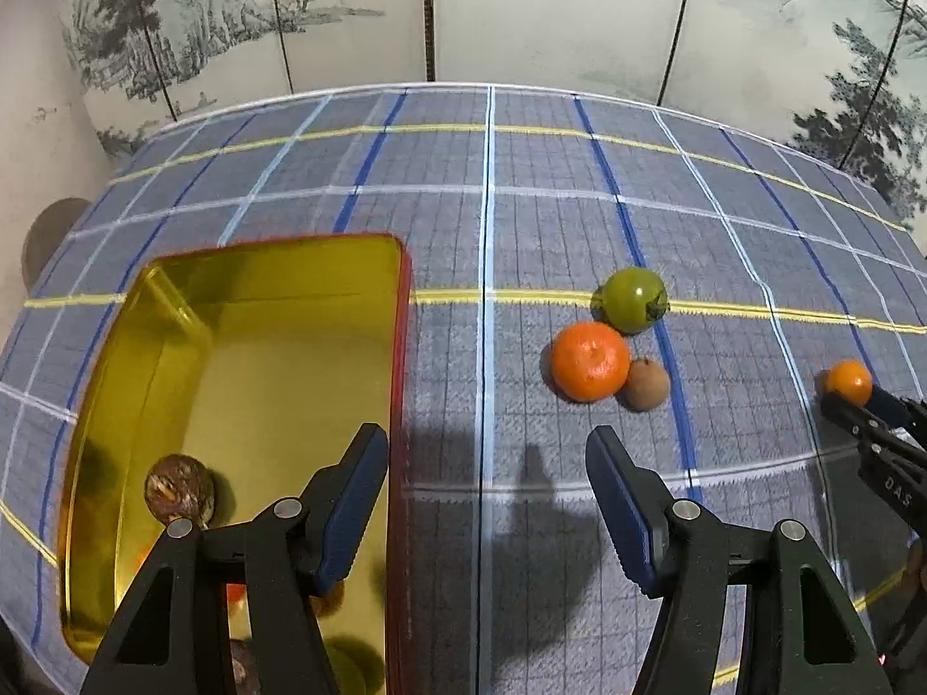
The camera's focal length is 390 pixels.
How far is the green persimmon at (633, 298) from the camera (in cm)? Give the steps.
Physical size ~ 3.4 cm
Edge pixels: (619, 270), (648, 327)
Size in the image = sqrt((648 - 619)**2 + (327 - 270)**2) = 64 px
Depth = focal length * physical size / size in the image = 390 * 3.4 / 64 = 20.7 cm
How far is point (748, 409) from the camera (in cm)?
18.5
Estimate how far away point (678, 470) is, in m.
0.167
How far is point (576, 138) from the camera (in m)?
0.345
